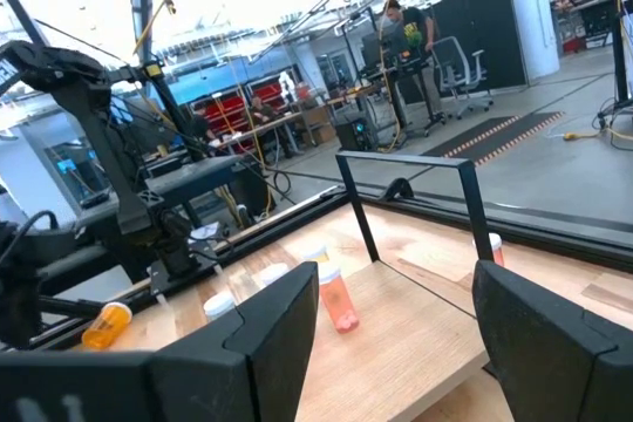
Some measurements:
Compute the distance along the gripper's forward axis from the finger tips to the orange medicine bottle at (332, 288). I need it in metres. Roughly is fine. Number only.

0.21

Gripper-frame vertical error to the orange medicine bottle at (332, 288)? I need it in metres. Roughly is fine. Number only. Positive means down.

0.14

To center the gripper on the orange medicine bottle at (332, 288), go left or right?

left

